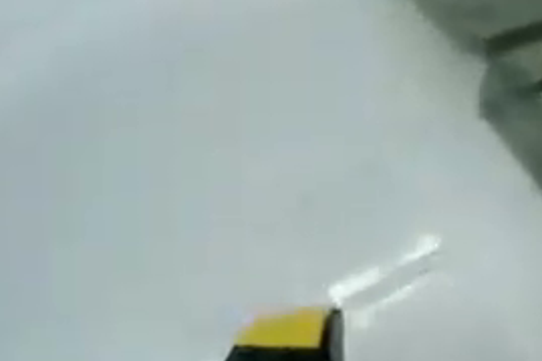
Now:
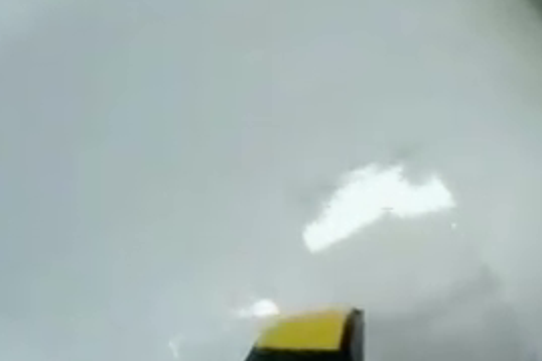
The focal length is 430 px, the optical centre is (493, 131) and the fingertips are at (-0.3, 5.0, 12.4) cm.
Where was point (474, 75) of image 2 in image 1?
[422, 113]
